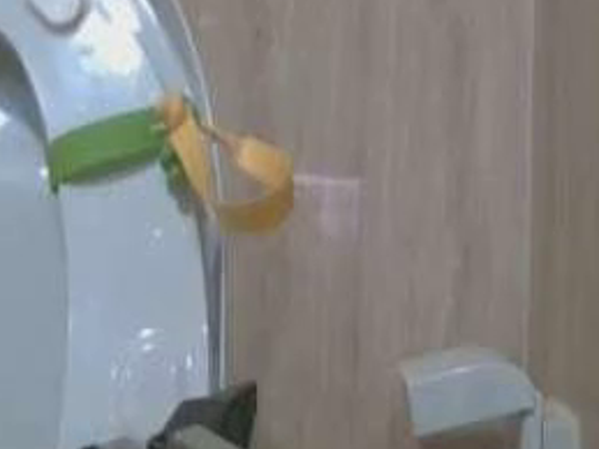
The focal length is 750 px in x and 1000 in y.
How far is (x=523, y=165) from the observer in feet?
2.72

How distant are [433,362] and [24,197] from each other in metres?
0.40

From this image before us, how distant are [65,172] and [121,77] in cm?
5.8

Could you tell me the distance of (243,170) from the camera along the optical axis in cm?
47.4

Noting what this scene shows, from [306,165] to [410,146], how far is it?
4.62 inches

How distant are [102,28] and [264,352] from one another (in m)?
0.38

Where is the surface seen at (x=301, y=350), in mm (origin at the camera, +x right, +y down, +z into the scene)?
(6, 101, 819)

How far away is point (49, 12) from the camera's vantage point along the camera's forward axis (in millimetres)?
510

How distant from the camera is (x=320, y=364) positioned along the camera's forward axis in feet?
2.69

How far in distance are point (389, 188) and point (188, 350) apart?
1.408 ft

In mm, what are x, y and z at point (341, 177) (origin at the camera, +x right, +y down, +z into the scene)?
(49, -41, 823)

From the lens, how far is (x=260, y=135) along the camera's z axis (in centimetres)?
82.6

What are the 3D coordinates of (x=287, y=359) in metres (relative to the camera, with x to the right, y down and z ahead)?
(-0.009, 0.108, 0.819)

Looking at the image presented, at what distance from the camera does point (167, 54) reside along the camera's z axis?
50.4 centimetres

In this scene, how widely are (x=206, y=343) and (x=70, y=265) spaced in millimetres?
89

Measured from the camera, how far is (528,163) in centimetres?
82.8

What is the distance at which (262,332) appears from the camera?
81.7 centimetres

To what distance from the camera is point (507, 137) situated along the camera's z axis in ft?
2.72
